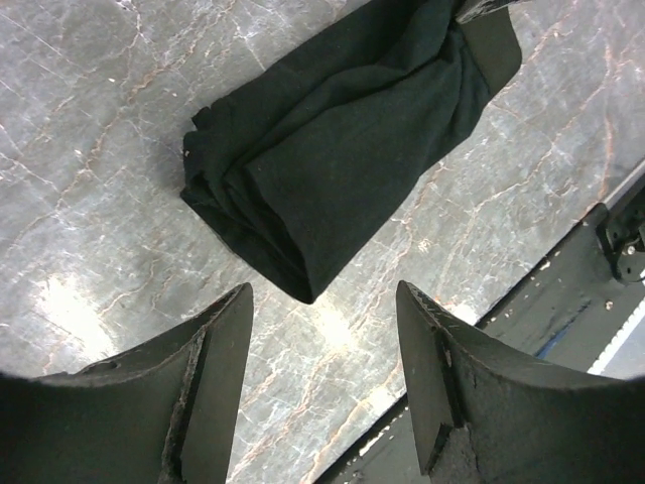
1. Does the TCP fall short of the small black cloth near (300, 161) after 21 cm along its heading?
no
2. Should the hand be moved left or right to match up with the small black cloth near (300, 161)?
left
